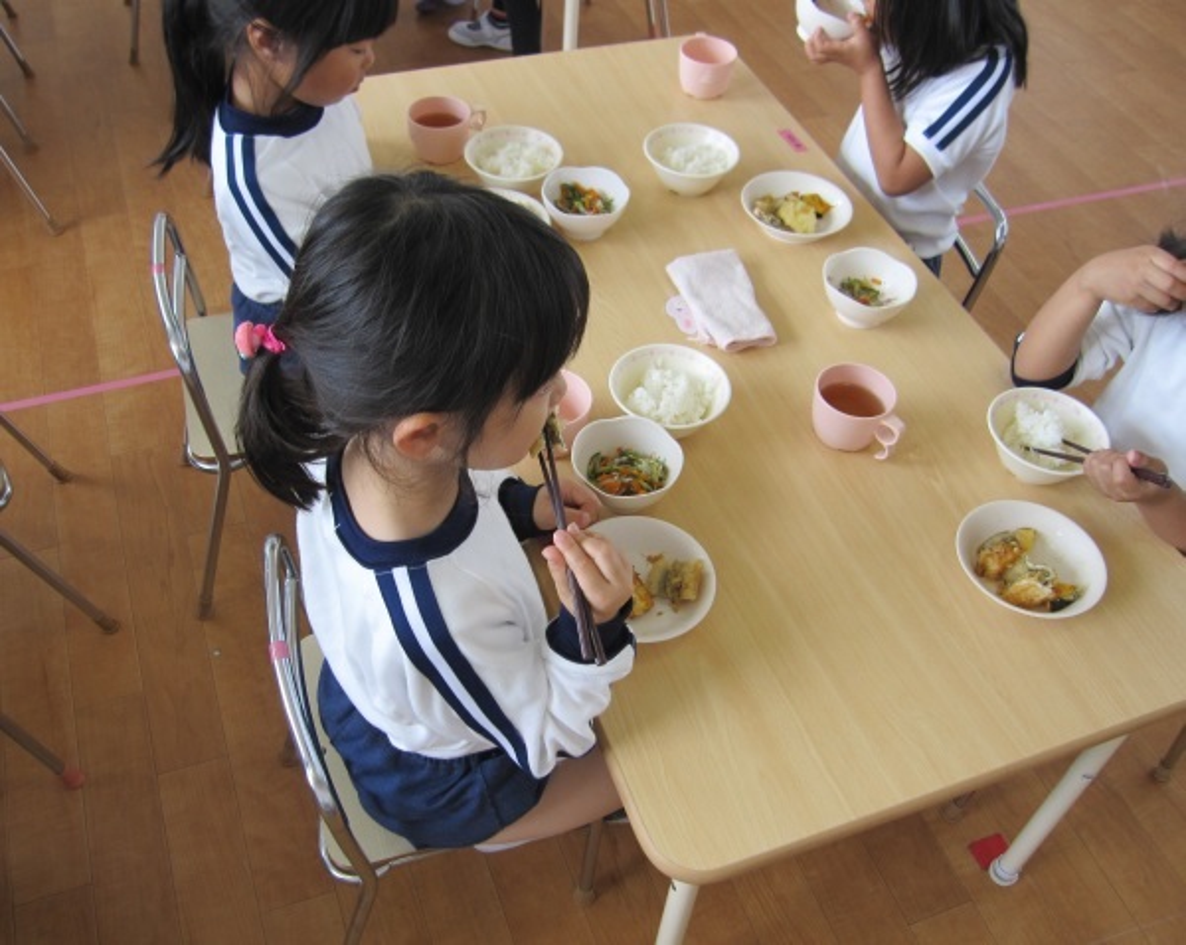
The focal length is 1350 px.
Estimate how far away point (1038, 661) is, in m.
1.144
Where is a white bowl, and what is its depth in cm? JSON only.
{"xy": [1044, 550], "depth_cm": 122.5}
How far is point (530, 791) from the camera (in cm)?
121.4
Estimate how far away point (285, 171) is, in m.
1.410
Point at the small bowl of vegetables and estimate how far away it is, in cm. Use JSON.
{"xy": [627, 461], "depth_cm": 125.6}
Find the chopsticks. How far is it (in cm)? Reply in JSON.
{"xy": [560, 522], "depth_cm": 112.6}
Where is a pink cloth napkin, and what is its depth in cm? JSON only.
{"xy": [718, 301], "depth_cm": 137.7}
